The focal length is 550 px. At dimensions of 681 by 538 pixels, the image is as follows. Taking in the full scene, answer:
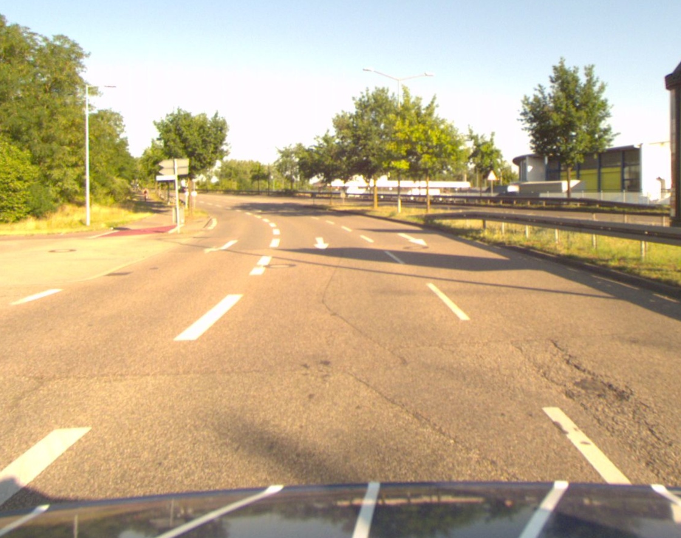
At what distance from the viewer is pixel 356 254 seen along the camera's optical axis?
16094 mm

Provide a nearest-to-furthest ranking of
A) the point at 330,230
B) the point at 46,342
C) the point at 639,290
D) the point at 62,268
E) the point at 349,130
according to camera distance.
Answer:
the point at 46,342
the point at 639,290
the point at 62,268
the point at 330,230
the point at 349,130

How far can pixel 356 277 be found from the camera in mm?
11880

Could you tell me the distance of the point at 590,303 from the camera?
808 centimetres

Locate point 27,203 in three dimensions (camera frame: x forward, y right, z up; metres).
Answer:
(35.95, -19.58, 4.31)

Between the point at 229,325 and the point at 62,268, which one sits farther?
the point at 62,268

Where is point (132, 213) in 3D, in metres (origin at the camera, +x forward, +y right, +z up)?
(44.75, -16.26, 4.55)

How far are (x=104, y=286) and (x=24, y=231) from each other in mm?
21525

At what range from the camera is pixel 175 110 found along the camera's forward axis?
41.8 m

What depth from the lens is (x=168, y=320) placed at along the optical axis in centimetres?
840

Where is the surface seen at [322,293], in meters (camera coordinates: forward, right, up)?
(10.18, -0.29, -0.41)

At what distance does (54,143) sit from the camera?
3834 cm

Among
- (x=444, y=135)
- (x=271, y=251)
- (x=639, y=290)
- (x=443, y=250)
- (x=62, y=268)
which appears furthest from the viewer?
(x=444, y=135)

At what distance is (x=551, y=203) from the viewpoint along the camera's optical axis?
4251cm

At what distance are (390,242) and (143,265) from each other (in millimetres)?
8032

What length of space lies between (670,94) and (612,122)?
2245 cm

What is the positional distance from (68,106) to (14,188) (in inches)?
539

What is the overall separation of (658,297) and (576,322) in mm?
1953

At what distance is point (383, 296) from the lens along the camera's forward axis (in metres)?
9.63

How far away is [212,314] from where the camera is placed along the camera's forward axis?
8.64 meters

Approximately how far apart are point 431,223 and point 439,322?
1749 cm

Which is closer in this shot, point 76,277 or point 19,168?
point 76,277

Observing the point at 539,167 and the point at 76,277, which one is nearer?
the point at 76,277
